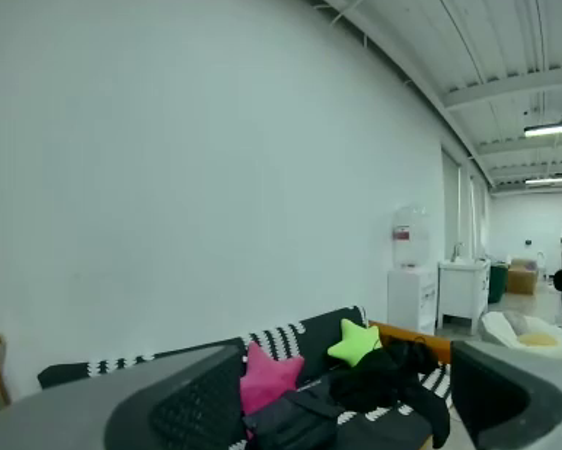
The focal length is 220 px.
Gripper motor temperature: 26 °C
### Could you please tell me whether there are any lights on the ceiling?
Yes, there are.

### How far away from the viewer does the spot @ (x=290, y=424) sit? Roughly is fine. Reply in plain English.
Close to 481mm.

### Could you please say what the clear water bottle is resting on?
A white water dispenser.

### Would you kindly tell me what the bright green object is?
It is a star-shaped cushion.

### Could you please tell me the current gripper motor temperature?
The gripper motor temperature is 26 °C.

